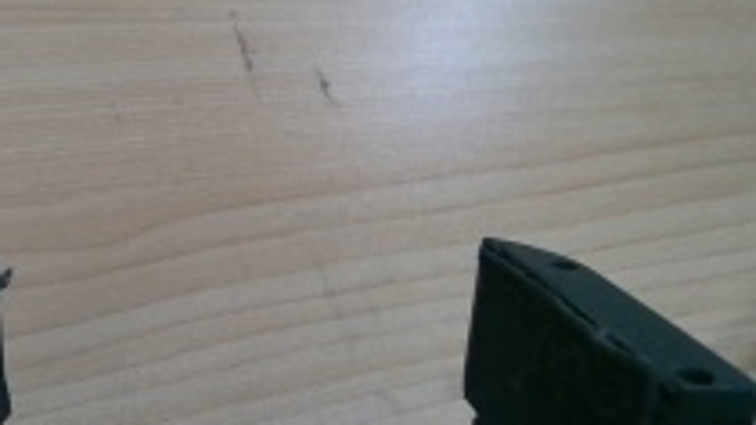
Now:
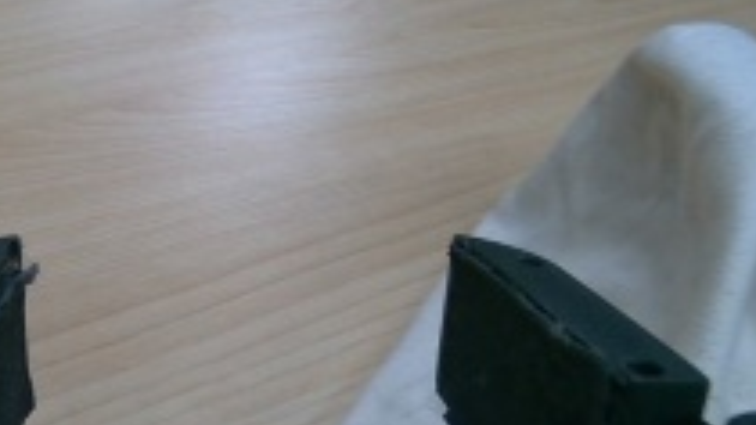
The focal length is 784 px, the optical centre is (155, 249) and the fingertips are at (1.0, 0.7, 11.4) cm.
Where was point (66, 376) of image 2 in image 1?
[380, 238]
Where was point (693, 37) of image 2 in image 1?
out of view
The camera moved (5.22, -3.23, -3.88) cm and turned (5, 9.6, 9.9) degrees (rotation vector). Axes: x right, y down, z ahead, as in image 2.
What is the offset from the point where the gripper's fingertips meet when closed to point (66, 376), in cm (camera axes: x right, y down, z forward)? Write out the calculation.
Match in image 1: (380, 238)
Lens distortion: small
Without the rotation = (380, 238) rotated by (-5, -9.6, -9.9) degrees = (245, 279)
Parallax in x = 245 − 66 = 179 px
Pixels from centre = 245 − 155 = 90 px
Depth = (focal length × move right − pixels from centre × move ahead) ÷ parallax = (784 × 5.22 − 90 × (-3.88)) ÷ 179 = (4092.48 − (-349.2)) ÷ 179 = 4441.68 ÷ 179 = 24.8 cm
Right of the camera = (x − centre x) × depth ÷ focal length = (66 − 155) × 24.8 ÷ 784 = -2.8 cm
Down from the camera = (y − centre y) × depth ÷ focal length = (376 − 249) × 24.8 ÷ 784 = 4.0 cm
Offset = (right, down, depth) − fingertips = (-2.8, 4.0, 24.8) − (1.0, 0.7, 11.4) = (-3.8, 3.3, 13.4) cm
If I closed now, would that point be between the fingertips? no
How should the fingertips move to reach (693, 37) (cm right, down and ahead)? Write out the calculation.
Match in image 1: out of view, so can't triangulate
Depth ≈ 20.2 cm
Right of the camera = (x − centre x) × depth ÷ focal length = (693 − 155) × 20.2 ÷ 784 = 13.9 cm
Down from the camera = (y − centre y) × depth ÷ focal length = (37 − 249) × 20.2 ÷ 784 = -5.5 cm
Offset = (right, down, depth) − fingertips = (13.9, -5.5, 20.2) − (1.0, 0.7, 11.4) = (12.9, -6.2, 8.8) cm
If I closed now, would that point be between the fingertips? no
